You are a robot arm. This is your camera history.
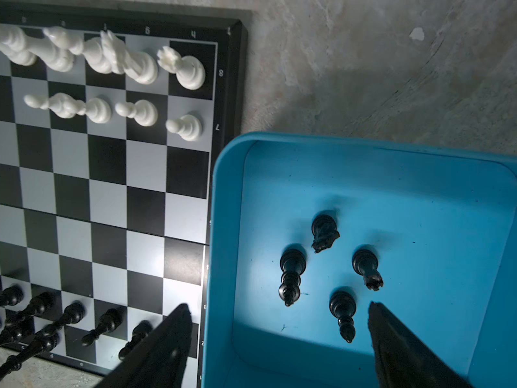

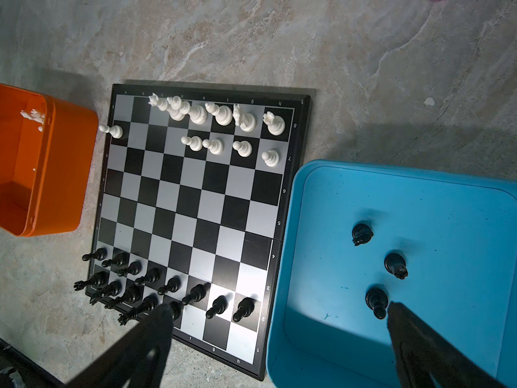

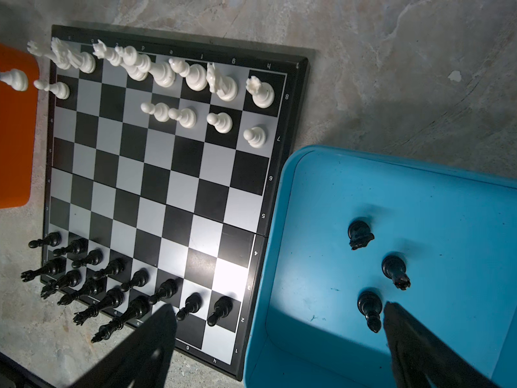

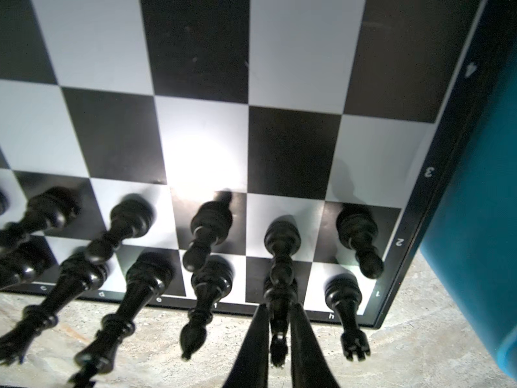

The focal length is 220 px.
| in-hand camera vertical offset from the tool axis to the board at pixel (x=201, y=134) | Up by 6.9 cm. |
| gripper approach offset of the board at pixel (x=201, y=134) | 1.7 cm. |
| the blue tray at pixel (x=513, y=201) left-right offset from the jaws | Right by 7.4 cm. |
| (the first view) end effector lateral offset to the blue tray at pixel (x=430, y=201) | Right by 10.5 cm. |
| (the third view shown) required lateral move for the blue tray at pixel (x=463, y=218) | Right. |
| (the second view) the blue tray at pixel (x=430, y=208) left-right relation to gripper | Right. |
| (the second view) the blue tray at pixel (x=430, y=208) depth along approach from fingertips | 10.7 cm. |
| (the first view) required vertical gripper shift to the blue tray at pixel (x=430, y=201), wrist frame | Up by 1.5 cm. |
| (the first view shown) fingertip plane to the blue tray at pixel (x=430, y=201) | 6.7 cm. |
